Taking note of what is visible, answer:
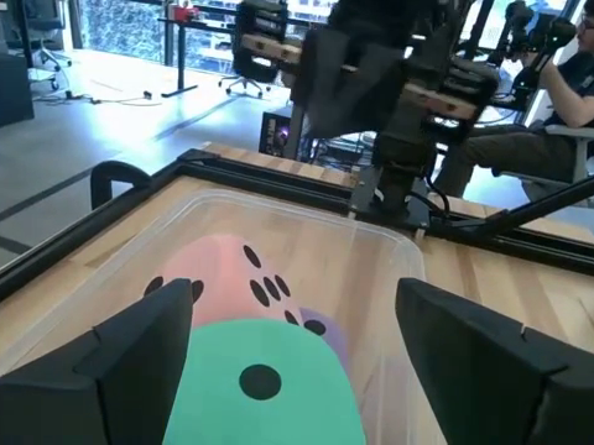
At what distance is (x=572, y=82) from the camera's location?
6.559ft

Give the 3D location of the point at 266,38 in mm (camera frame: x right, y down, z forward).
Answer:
(-23, -135, 295)

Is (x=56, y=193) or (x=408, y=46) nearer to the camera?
(x=408, y=46)

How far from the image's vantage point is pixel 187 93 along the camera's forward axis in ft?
15.40

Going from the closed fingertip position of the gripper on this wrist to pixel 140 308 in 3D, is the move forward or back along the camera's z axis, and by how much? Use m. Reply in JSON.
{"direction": "back", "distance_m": 0.029}

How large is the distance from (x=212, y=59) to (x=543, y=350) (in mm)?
5316

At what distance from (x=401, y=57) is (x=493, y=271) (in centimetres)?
42.9

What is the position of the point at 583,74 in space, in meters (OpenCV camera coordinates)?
(1.336, -0.693, 1.983)

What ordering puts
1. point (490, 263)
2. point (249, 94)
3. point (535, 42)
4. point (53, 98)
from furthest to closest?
point (249, 94), point (53, 98), point (535, 42), point (490, 263)

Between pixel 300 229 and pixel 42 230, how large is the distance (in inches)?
73.06

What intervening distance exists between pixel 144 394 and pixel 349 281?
0.45 meters

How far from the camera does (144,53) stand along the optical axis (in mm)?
4955

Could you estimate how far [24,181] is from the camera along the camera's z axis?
233.2 centimetres

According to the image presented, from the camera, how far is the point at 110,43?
493.5 cm

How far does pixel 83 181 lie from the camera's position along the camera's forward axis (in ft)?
8.07

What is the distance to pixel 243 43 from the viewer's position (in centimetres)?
29.8

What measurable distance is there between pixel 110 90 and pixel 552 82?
403.7 cm

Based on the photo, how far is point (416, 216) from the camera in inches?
25.42

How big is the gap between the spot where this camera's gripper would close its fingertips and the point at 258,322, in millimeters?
80

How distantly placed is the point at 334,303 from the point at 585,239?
1.648 feet

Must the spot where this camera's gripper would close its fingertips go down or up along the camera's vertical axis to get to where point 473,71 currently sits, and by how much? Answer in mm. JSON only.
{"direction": "up", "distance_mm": 116}

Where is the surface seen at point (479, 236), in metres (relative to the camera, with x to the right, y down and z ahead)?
(0.279, 0.022, 0.638)

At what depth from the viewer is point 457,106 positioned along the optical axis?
0.908ft

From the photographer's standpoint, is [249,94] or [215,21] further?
[249,94]

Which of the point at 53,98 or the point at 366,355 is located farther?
the point at 53,98

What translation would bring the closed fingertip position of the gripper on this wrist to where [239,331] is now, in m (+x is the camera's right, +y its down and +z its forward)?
(-0.027, 0.029, 0.067)

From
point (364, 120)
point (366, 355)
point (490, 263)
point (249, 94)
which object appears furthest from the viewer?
point (249, 94)
